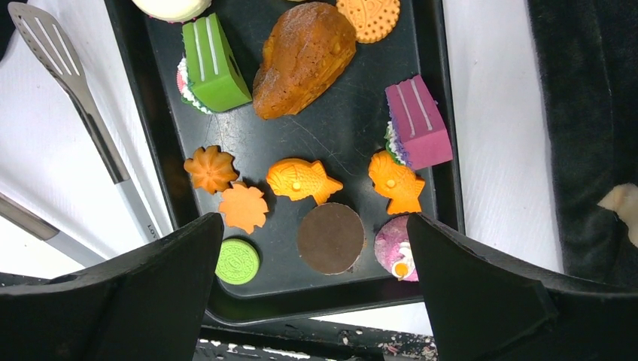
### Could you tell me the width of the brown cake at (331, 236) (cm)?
5.3 centimetres

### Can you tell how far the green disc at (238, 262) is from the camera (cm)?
29.7 centimetres

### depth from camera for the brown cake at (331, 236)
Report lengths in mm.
261 millimetres

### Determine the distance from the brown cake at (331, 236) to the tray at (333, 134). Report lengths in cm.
8.5 centimetres

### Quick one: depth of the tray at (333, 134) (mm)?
276 millimetres

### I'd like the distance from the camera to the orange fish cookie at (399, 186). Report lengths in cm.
26.6 centimetres

